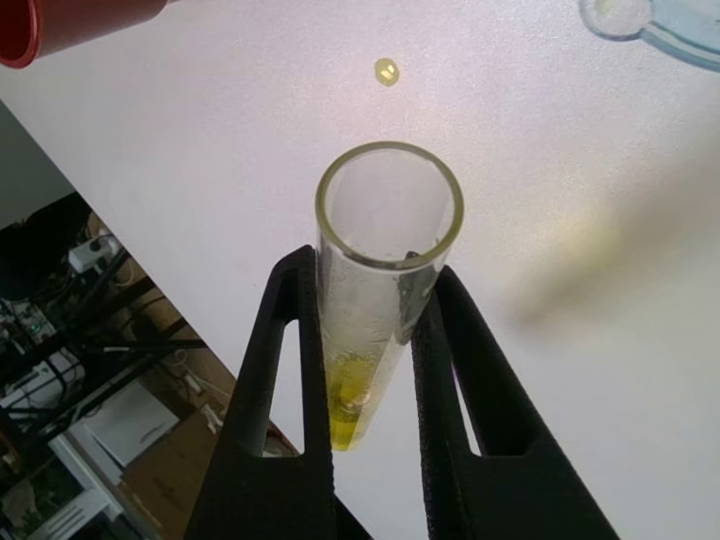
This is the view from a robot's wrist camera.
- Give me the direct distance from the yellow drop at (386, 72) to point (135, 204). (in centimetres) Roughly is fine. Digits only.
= 25
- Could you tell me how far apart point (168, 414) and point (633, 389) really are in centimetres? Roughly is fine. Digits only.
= 268
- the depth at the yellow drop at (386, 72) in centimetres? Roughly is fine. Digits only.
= 24
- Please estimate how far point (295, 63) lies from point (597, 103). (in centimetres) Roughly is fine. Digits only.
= 13
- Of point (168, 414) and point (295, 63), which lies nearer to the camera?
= point (295, 63)
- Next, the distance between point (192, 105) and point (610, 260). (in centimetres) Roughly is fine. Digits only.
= 23
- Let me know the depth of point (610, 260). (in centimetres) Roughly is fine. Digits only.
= 22
